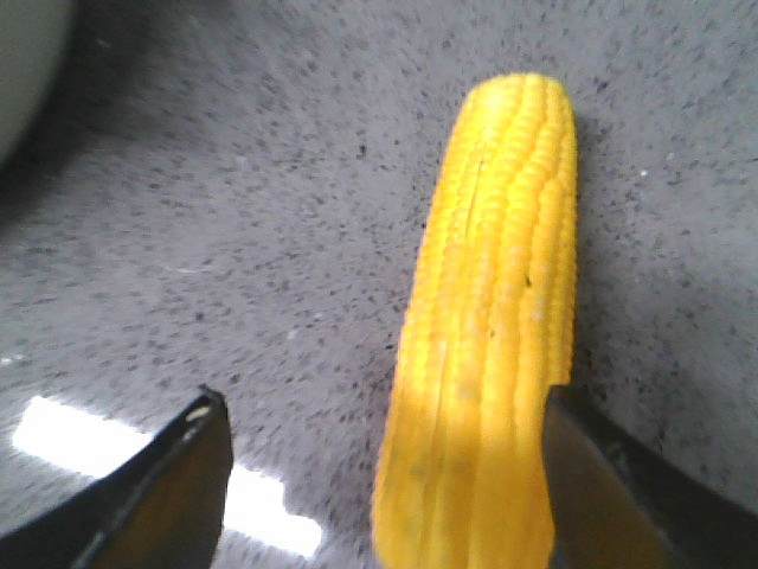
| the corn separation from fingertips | 5.4 cm |
